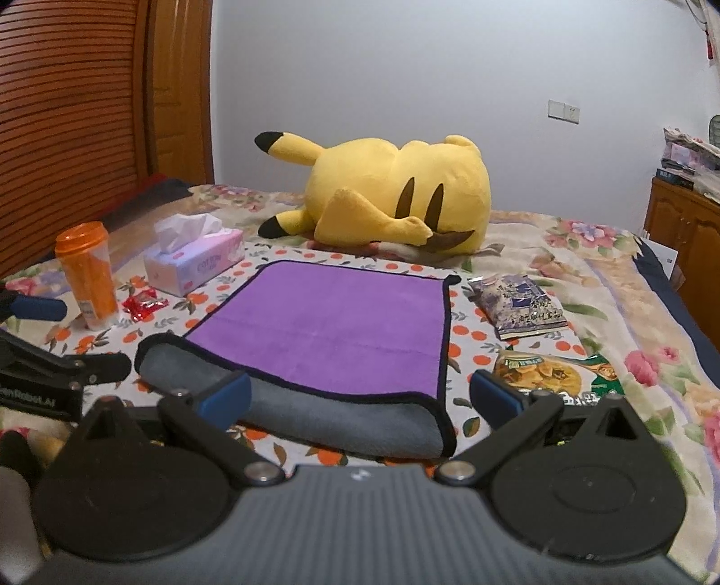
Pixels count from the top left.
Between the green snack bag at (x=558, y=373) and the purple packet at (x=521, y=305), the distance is 0.151 meters.
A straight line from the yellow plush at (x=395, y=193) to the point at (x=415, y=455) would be 0.500 meters long.
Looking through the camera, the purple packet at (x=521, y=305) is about 0.404 meters away.
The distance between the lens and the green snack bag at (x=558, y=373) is 0.268 meters.
